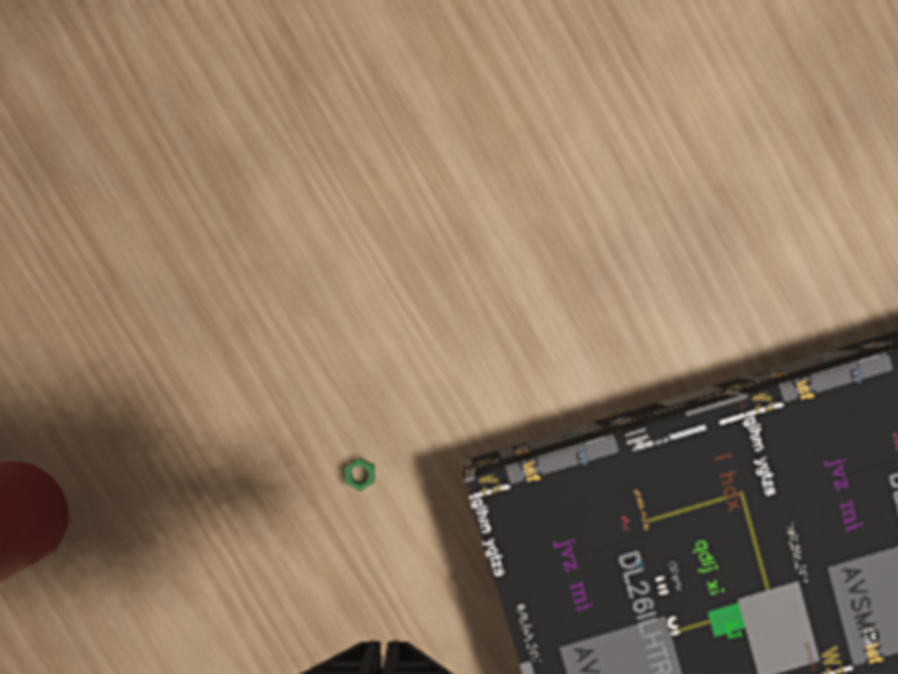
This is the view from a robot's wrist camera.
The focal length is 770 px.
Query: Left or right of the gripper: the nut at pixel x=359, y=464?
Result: left
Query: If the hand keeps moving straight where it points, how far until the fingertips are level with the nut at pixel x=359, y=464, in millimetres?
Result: 122
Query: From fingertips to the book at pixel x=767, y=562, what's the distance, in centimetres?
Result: 14.5
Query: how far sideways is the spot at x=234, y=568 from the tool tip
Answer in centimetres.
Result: left: 6.2
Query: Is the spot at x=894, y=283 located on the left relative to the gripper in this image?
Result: no
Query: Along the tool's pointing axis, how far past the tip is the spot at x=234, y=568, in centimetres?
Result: 12.6
